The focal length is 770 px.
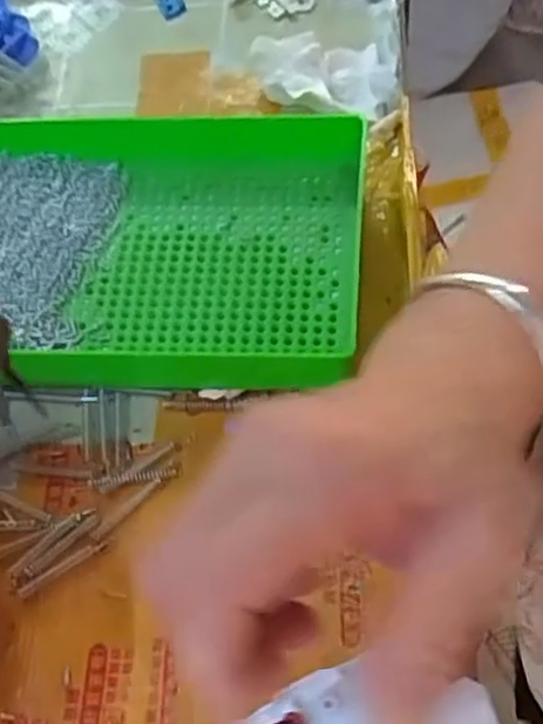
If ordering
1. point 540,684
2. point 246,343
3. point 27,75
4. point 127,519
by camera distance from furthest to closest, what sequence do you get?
1. point 27,75
2. point 246,343
3. point 127,519
4. point 540,684

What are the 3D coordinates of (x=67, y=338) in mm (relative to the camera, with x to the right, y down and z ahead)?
(-101, -9, 393)

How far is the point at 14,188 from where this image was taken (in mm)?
442

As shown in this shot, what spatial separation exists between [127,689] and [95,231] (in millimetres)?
238

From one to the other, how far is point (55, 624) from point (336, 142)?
278mm

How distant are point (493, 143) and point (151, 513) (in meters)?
1.170

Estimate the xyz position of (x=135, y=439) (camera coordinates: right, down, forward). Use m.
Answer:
(-0.066, 0.040, 0.376)

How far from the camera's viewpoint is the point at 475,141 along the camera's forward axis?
1.437 metres

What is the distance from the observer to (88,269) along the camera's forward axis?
0.418 meters

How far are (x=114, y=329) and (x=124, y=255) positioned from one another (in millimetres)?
46

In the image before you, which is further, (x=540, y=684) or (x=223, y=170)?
(x=223, y=170)

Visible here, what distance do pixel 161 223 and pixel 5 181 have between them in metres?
0.089

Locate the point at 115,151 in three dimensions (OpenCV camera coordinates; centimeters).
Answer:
(-8.4, -10.8, 44.6)

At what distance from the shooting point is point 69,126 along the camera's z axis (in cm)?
43.8

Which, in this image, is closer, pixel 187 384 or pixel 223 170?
pixel 187 384

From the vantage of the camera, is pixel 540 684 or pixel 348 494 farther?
pixel 540 684

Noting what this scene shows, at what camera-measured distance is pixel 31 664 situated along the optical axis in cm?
31.9

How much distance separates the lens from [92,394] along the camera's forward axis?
0.386 metres

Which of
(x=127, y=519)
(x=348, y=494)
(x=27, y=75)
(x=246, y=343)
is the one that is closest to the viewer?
(x=348, y=494)

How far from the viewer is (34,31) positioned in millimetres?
534

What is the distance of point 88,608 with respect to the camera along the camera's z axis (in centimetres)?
33.0

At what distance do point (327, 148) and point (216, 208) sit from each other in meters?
0.066

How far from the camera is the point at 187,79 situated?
498 mm
